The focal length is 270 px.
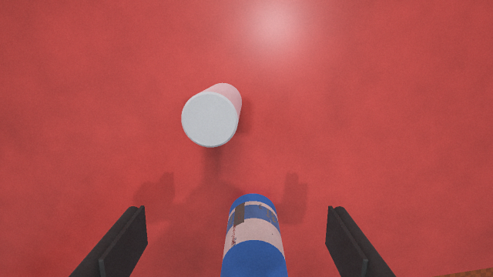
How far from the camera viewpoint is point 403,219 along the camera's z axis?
0.845 feet

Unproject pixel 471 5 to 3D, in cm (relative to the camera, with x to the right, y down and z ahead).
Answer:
(17.5, -10.3, 20.8)

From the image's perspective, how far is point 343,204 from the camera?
10.00 inches

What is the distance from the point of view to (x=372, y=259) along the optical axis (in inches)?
4.06

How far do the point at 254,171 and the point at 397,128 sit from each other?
0.132m

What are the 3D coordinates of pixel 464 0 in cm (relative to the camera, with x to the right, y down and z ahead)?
(16.8, -10.7, 20.8)

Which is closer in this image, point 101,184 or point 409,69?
point 409,69

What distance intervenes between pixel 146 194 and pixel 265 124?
0.430 feet

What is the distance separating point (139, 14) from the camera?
0.699 ft

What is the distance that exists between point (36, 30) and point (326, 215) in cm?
29.7

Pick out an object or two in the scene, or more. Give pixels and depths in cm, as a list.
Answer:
- cylinder [212, 115]: 15.0 cm
- bottle [254, 239]: 18.5 cm

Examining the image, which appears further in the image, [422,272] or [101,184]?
[422,272]

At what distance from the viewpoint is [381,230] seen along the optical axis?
261mm

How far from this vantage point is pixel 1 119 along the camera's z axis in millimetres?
236

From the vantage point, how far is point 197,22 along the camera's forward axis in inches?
8.42

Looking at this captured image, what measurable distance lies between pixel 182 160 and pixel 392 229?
0.212 meters

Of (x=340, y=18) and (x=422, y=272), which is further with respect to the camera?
(x=422, y=272)

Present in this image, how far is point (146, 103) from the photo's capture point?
231mm
